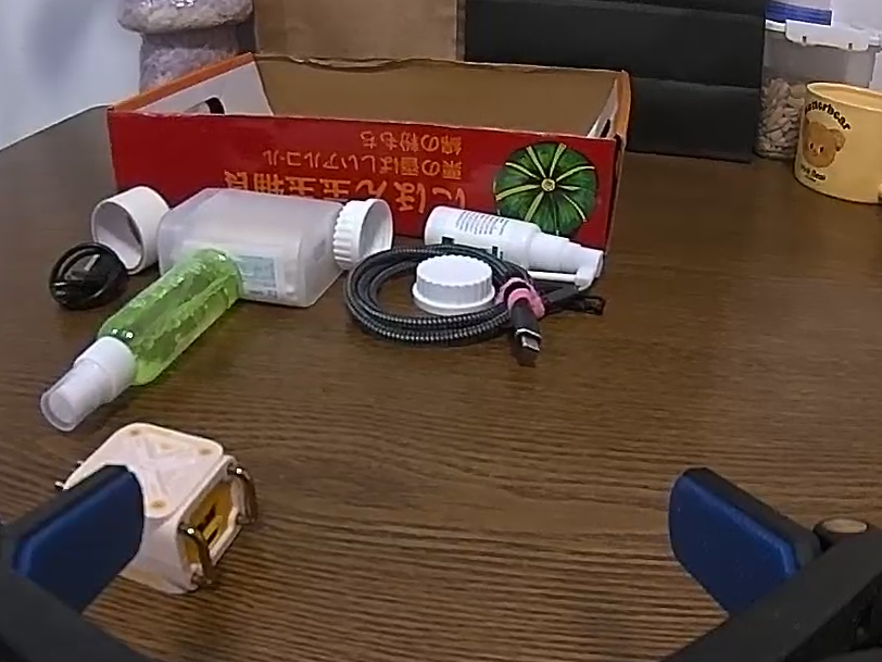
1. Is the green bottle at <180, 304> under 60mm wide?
Yes.
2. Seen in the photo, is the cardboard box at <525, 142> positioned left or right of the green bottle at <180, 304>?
Right.
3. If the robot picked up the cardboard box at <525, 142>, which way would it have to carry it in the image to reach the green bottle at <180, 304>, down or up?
Down.
